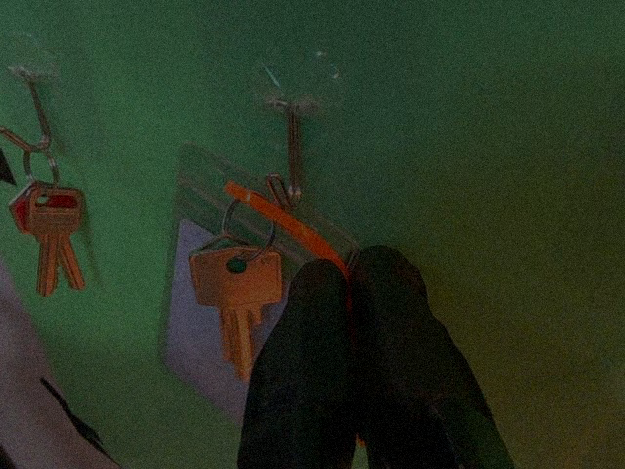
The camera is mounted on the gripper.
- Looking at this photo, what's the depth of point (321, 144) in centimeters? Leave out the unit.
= 10.2
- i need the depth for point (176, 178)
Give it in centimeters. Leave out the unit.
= 13.6
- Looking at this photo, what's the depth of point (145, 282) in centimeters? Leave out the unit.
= 17.6
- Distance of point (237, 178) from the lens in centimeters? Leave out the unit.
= 12.1
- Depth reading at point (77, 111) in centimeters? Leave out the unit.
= 14.9
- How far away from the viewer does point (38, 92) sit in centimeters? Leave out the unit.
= 15.5
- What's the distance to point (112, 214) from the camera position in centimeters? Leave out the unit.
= 16.7
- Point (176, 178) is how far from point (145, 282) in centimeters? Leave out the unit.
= 6.4
